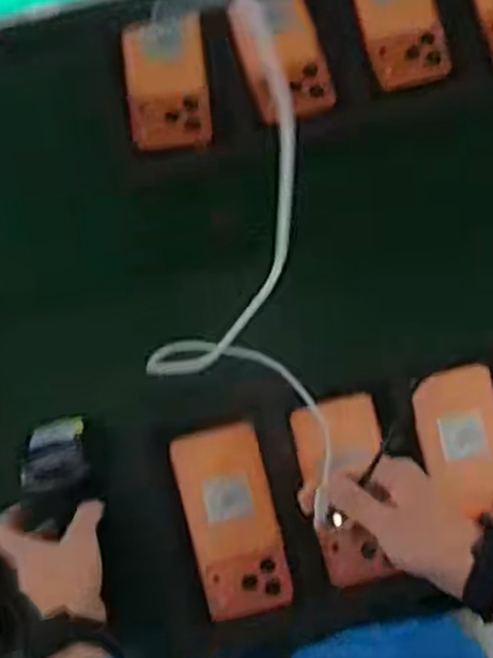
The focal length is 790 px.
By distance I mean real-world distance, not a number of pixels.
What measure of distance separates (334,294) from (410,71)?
9.41 inches

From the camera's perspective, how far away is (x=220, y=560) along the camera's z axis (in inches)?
26.93

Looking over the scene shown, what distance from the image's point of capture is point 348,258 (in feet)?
2.430

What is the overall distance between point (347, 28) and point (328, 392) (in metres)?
0.360

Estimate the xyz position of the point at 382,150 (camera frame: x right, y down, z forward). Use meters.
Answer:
(0.131, -0.170, 0.772)

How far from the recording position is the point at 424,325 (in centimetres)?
72.9

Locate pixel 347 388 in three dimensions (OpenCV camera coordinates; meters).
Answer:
(0.092, 0.055, 0.718)

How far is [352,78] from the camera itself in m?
0.790

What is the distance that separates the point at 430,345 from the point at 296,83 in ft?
0.959

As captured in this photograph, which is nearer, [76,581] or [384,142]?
[76,581]

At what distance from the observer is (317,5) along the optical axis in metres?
0.793

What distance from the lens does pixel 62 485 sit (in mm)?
691

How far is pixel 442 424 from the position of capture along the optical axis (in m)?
0.711

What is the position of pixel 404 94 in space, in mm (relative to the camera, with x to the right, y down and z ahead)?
(156, -228, 793)

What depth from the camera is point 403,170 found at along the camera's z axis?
766 mm

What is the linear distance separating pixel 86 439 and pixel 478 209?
1.402ft

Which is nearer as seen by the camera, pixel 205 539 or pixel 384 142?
pixel 205 539

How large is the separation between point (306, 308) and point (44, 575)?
0.321 metres

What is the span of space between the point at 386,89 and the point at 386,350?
0.852 ft

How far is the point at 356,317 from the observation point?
28.72 inches

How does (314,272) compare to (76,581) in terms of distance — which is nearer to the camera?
(76,581)
